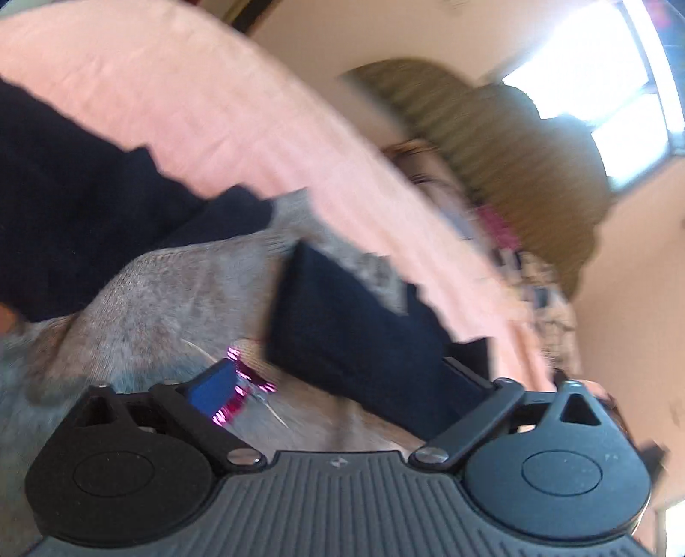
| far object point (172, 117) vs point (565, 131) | point (565, 131) |
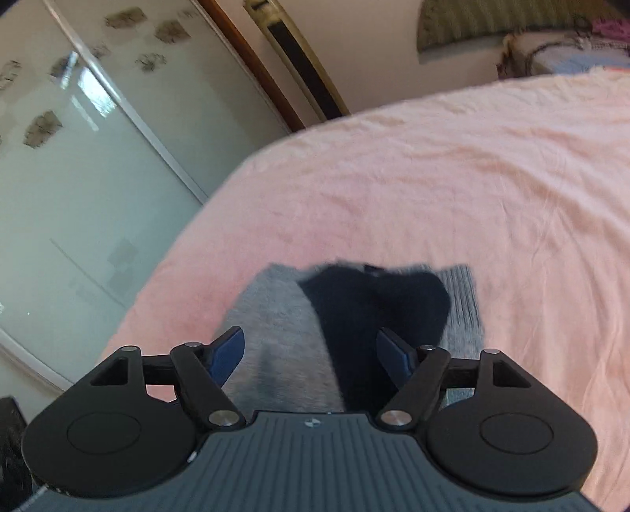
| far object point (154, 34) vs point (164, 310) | point (154, 34) |
